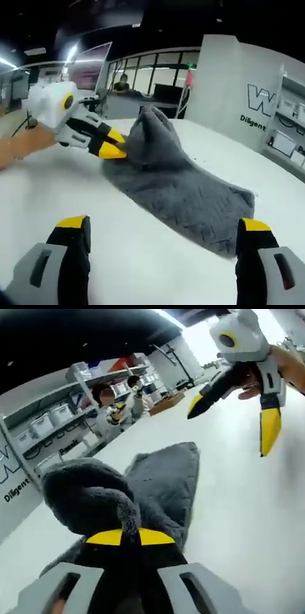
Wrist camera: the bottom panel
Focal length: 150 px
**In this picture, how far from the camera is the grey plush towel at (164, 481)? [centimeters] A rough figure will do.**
The camera is 25 centimeters from the grey plush towel at (164, 481).

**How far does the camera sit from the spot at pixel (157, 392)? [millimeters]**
4340 millimeters, roughly.

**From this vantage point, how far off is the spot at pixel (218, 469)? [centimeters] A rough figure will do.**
That's 24 centimeters.

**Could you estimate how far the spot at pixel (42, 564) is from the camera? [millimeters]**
Roughly 201 millimeters.

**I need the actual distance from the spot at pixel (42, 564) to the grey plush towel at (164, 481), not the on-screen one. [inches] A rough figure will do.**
About 13 inches apart.

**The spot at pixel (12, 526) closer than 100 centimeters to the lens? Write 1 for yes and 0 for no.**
0

